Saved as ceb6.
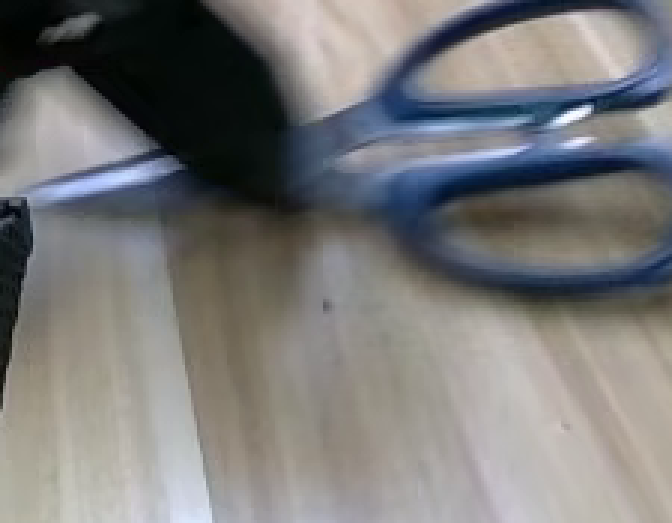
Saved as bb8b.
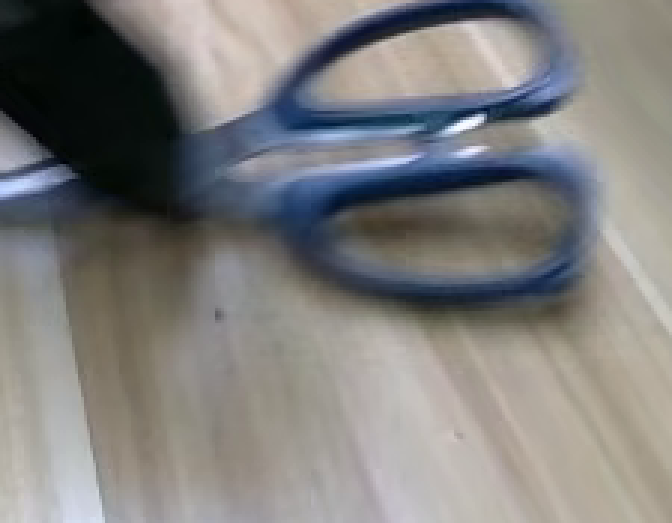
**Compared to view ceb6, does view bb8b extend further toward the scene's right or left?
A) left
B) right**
B

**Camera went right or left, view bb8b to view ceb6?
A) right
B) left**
B

